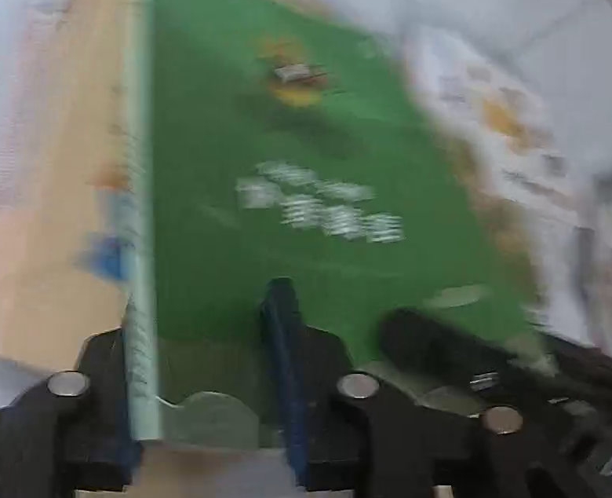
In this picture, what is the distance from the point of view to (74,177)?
130mm

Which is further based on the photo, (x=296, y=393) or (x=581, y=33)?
(x=581, y=33)

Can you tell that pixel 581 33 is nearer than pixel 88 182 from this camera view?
No

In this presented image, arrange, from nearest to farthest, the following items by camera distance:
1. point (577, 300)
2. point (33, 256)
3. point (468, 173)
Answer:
point (33, 256) → point (468, 173) → point (577, 300)

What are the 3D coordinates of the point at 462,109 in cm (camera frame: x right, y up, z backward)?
(12.6, 10.3, -35.5)

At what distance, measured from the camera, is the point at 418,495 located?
0.203 ft

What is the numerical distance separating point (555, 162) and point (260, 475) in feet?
1.433

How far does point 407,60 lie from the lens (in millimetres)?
331

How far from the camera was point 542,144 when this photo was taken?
44.9 centimetres

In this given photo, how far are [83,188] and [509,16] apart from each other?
41.8 cm

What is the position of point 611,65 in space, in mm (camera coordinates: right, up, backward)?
(360, 183, -443)

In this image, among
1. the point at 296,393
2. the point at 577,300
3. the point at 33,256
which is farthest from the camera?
the point at 577,300

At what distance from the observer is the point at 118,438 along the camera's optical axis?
72 mm

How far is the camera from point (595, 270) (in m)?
0.447

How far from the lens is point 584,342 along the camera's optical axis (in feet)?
1.271

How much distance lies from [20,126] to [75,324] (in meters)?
0.076

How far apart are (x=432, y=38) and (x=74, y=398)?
1.273ft

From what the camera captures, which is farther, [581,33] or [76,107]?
[581,33]

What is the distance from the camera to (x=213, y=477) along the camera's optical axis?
15.7cm

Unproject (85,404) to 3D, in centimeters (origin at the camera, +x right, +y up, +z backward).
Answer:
(-3.6, -2.8, -7.4)

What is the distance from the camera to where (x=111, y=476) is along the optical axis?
68 mm

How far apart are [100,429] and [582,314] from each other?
442 millimetres
